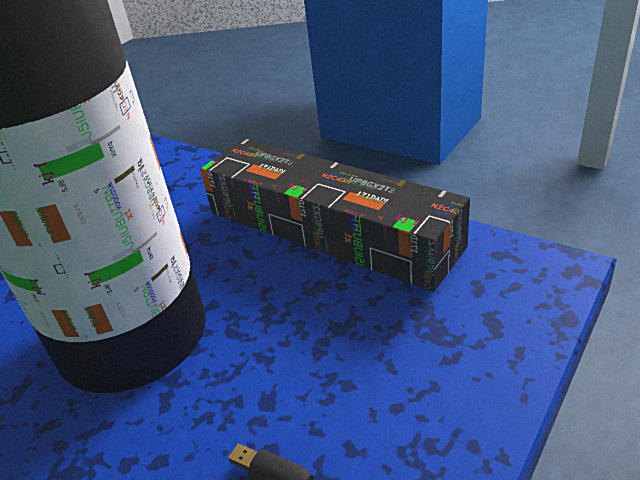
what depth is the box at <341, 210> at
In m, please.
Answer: 0.363 m
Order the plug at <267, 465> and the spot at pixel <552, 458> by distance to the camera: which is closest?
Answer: the plug at <267, 465>
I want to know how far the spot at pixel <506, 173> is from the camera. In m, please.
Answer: 1.614 m
